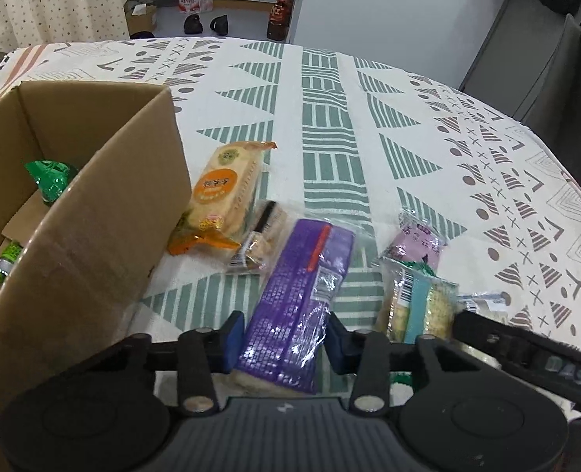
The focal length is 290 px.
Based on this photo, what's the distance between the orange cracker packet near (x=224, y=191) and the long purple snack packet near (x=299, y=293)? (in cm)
8.5
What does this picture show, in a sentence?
A black robotic gripper is positioned near colourful wrapped packets on a cloth-covered table beside a cardboard box.
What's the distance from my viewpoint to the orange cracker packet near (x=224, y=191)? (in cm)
18.8
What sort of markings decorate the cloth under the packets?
Striped green triangles and small dark motifs
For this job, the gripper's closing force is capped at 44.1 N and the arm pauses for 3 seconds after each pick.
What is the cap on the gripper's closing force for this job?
The closing force is capped at 44.1 N.
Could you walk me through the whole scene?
Several small wrapped packets lie on a table covered with a patterned cloth, with a long purple one in the middle. An open cardboard box stands on the left with a few shiny green items inside. Black gripper fingers reach in from the bottom of the view.
